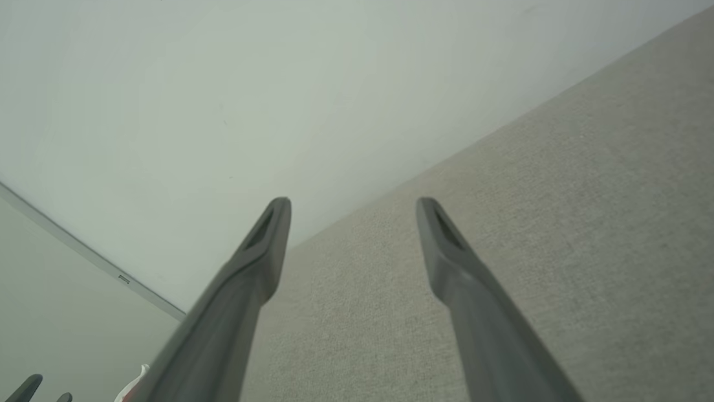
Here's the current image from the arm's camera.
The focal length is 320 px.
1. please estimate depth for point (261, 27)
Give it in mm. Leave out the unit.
529
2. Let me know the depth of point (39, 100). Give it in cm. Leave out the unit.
67.6
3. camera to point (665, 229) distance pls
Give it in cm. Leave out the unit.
19.0
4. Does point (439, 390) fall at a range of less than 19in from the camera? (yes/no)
Yes
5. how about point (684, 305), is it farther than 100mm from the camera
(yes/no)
Yes
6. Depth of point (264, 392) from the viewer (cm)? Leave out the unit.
33.0
